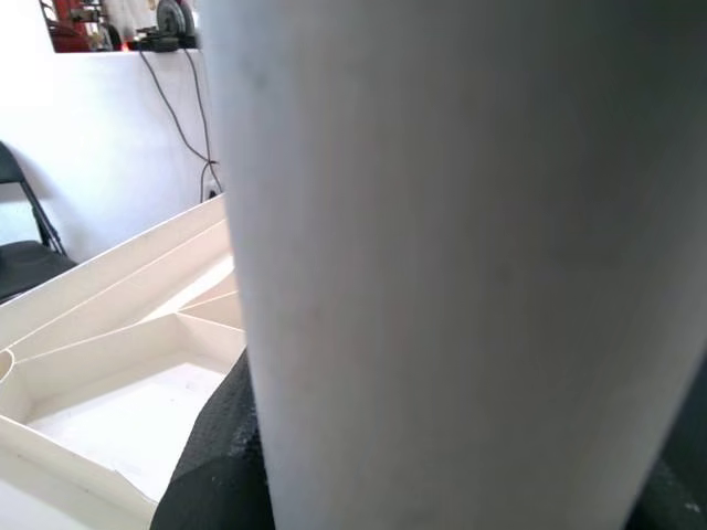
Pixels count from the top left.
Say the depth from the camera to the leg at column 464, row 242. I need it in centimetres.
4.5 centimetres

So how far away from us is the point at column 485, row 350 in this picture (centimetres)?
4.9 centimetres

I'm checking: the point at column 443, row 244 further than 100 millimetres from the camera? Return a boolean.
False

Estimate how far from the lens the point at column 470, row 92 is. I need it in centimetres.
4.1 centimetres

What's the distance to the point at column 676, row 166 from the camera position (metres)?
0.042 metres

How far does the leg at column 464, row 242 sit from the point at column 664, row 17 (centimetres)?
2.4 centimetres

